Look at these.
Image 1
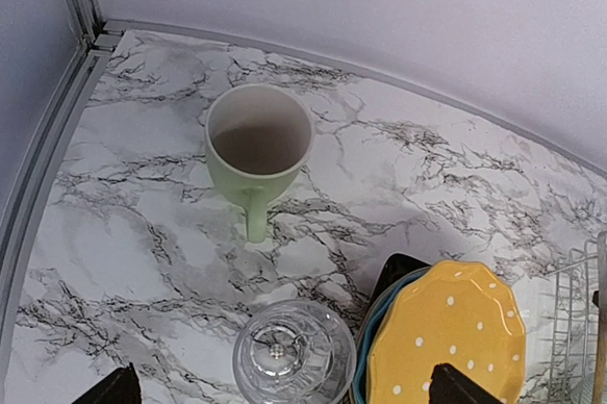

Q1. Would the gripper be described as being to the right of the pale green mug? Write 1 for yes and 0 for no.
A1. 1

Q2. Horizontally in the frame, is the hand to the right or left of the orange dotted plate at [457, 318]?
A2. left

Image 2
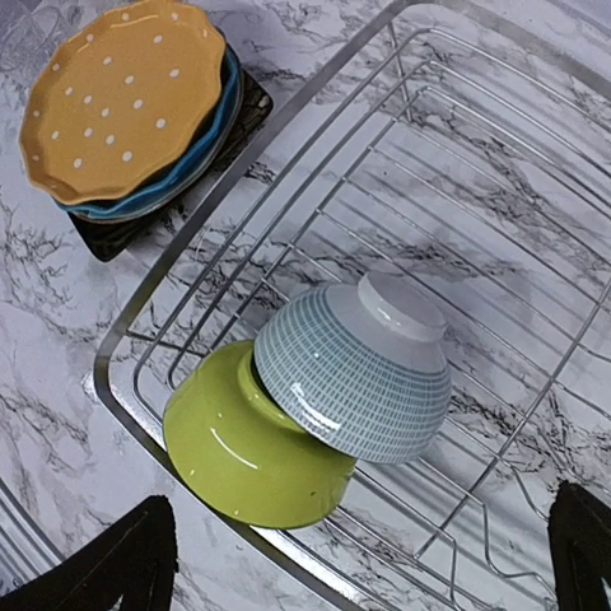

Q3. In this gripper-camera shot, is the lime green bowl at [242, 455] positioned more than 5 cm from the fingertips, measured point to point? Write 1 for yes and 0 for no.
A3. 1

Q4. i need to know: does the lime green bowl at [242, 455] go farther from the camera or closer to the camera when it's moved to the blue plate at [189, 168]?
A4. farther

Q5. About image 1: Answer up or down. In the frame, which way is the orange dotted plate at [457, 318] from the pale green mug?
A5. down

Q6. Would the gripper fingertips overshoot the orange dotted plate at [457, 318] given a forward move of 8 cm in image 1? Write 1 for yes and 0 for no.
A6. 0

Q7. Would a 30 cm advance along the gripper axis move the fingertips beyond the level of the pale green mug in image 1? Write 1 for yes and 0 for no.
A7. 1

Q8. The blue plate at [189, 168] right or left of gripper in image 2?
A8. left

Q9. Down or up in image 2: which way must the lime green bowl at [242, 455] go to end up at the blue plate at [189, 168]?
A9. up

